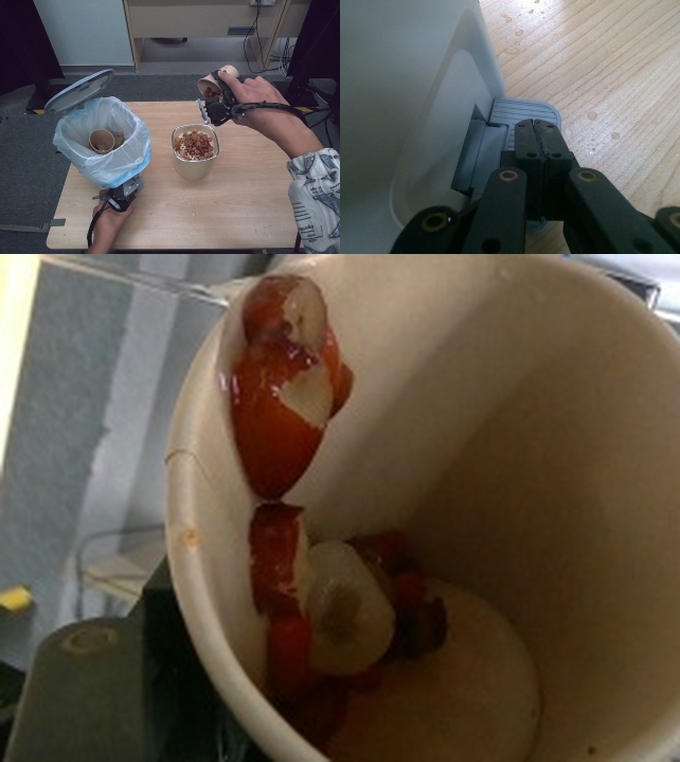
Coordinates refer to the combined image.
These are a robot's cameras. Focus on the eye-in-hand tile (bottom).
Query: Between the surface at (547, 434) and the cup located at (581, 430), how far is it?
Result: 0.4 inches.
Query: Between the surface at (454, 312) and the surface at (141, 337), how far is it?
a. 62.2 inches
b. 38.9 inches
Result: a
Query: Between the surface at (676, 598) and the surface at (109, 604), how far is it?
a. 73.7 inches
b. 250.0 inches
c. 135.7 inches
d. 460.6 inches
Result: a
